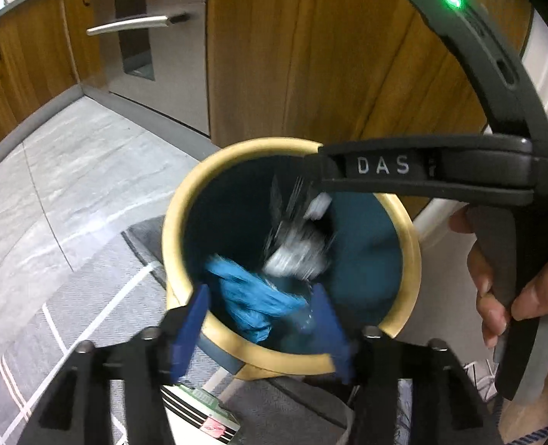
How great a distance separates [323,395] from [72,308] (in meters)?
0.256

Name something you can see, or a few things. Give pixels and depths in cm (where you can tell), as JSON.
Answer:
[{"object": "bag", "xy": [296, 239]}, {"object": "bin", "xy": [176, 224], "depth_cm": 19.7}, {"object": "printed packet", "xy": [192, 435]}, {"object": "grey rug", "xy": [81, 305], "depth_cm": 16.6}, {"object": "blue wrapper", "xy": [252, 298]}]

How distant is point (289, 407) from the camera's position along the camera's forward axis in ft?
0.494

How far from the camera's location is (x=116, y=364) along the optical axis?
0.186ft

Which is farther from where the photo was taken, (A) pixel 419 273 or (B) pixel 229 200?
(B) pixel 229 200

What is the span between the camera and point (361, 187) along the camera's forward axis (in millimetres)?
83

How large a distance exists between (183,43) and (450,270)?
1.867ft

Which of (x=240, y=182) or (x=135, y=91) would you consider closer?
(x=240, y=182)

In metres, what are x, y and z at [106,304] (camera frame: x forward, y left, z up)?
(0.173, 0.158, -0.078)

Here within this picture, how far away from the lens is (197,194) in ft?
0.761

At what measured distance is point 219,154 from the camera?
252mm

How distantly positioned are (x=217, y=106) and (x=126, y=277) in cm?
36.8

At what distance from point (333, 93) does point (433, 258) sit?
24.3 centimetres

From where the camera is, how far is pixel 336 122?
1.017 feet

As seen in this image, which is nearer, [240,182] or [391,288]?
[391,288]

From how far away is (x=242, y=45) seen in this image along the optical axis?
29.4 centimetres

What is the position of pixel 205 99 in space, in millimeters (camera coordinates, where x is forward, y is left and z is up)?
(426, 137, 256)

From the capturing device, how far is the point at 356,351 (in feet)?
0.232
